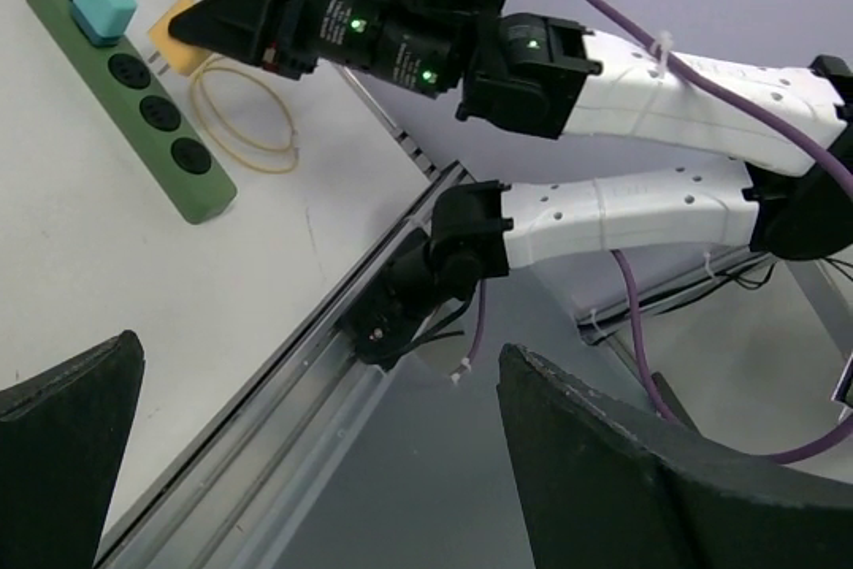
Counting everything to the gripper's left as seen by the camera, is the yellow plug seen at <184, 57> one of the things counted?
Yes
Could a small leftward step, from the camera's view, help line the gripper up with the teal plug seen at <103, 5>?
Yes
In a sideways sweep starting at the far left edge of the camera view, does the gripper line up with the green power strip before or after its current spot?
Before
